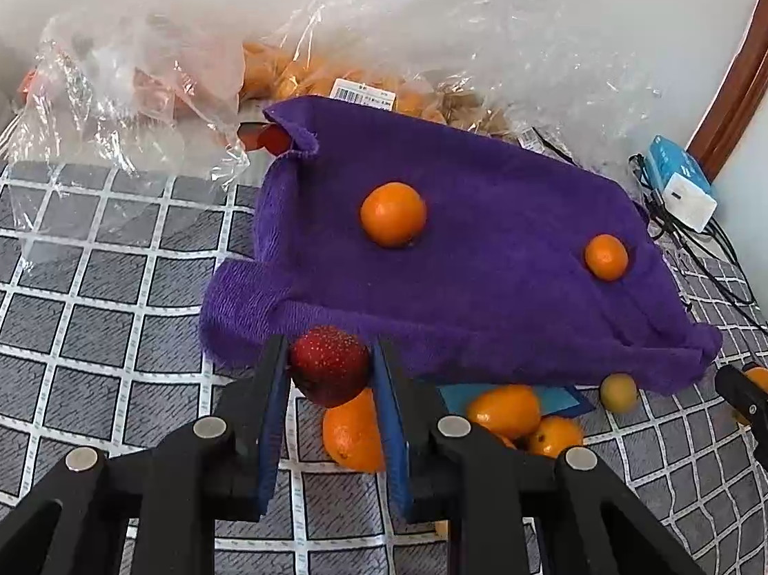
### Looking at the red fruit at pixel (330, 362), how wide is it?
Just about 21 millimeters.

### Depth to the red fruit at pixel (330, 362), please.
Its depth is about 110 millimeters.

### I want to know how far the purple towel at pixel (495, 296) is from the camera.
About 266 millimeters from the camera.

